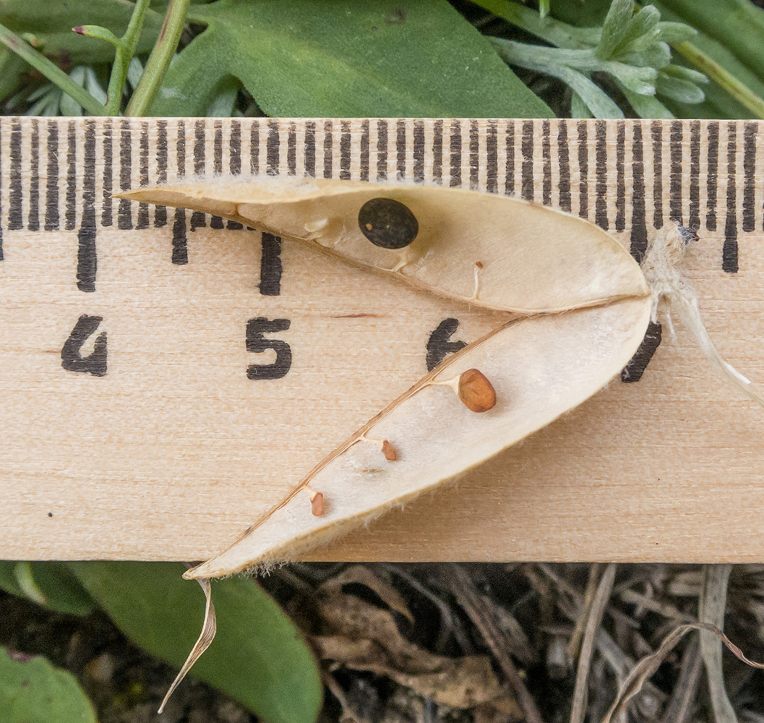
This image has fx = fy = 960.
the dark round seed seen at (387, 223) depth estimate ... 2.1 inches
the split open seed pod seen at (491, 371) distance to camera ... 2.1 inches
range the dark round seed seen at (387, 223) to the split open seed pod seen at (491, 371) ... 0.4 inches
